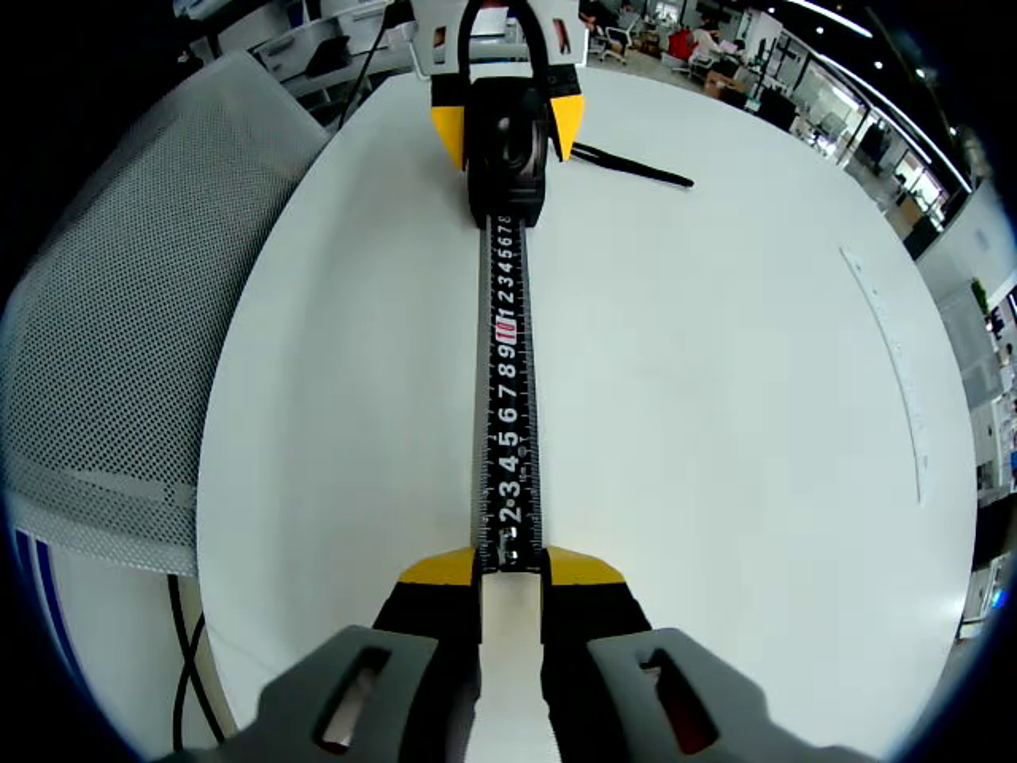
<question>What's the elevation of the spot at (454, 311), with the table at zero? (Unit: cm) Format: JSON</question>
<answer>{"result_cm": 0.0}</answer>
